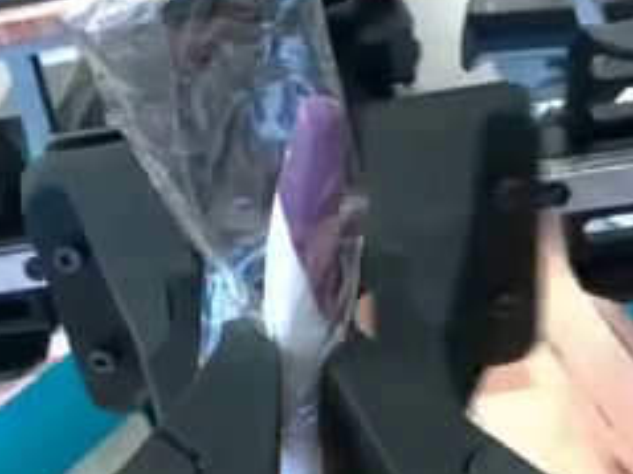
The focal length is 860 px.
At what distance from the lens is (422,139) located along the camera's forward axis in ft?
0.487

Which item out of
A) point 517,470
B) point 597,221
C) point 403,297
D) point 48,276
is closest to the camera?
point 517,470

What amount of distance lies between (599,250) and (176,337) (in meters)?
0.097

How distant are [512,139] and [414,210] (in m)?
0.022

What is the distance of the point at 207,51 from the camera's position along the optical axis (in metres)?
0.112

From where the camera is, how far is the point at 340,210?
0.111 meters

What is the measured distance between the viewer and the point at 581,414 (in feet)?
1.498

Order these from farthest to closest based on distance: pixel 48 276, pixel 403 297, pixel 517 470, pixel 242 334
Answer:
pixel 48 276 > pixel 403 297 > pixel 242 334 > pixel 517 470

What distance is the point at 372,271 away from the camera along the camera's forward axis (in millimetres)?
140

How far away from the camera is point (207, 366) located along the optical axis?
0.092 metres

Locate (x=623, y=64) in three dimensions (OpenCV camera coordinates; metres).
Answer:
(0.054, -0.031, 0.160)

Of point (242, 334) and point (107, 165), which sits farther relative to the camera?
point (107, 165)

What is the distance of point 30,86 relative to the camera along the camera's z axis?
1646mm

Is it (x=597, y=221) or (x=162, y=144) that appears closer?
(x=162, y=144)

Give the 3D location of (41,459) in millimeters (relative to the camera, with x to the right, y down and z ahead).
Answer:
(-143, 116, 433)

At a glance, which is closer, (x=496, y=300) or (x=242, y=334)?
(x=242, y=334)

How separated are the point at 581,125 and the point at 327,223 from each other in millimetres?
80

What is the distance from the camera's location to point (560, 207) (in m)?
0.173

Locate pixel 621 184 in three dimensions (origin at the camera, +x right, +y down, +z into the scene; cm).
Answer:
(5.7, -1.0, 17.1)

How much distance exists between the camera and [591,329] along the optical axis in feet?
1.701

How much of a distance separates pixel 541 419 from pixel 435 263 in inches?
13.37

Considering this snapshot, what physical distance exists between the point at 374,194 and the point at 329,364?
0.057 metres

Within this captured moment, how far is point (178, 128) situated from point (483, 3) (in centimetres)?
211.2
